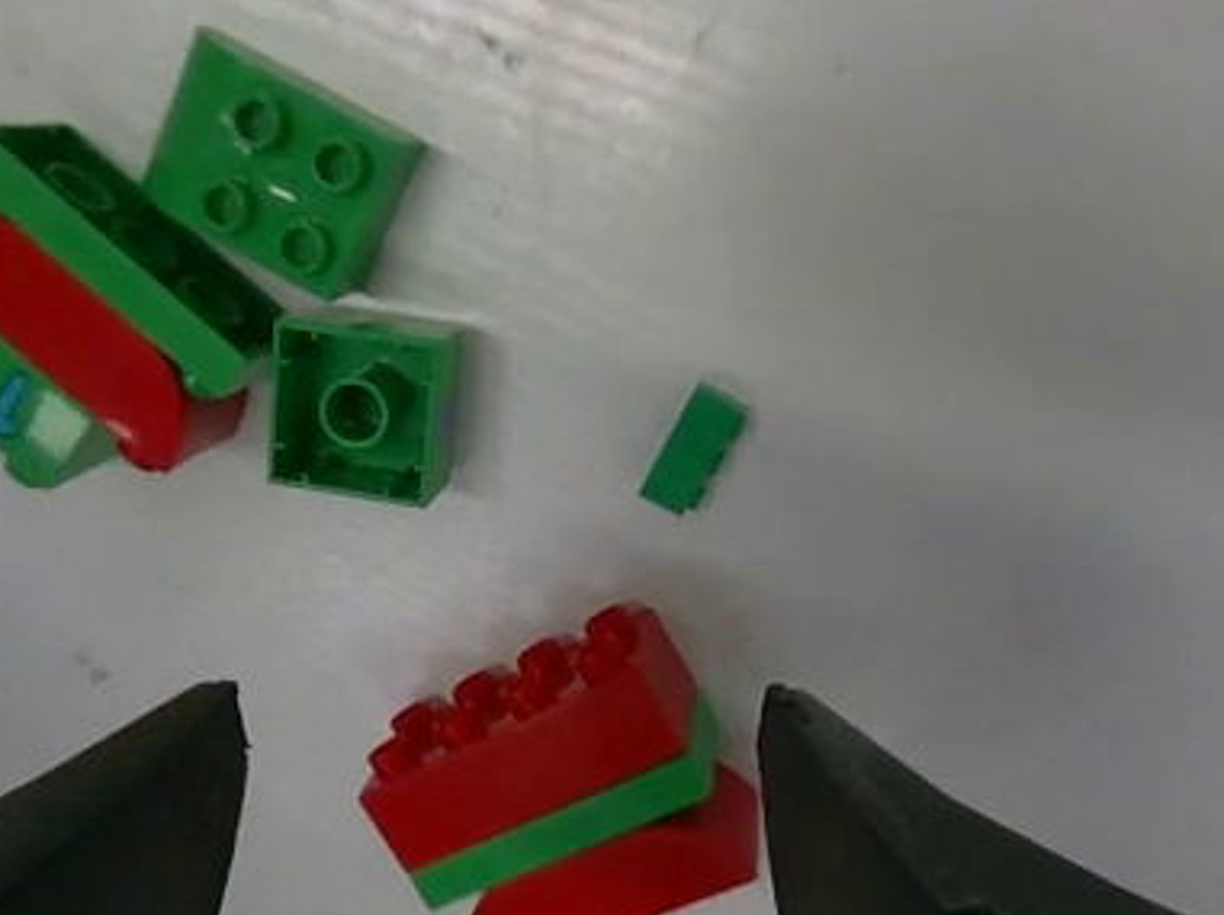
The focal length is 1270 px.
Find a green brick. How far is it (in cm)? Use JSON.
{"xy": [364, 386], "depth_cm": 23.0}
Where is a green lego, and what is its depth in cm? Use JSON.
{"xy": [271, 165], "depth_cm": 22.4}
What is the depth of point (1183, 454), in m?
0.231
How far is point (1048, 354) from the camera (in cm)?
22.9
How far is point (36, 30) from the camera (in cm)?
24.2
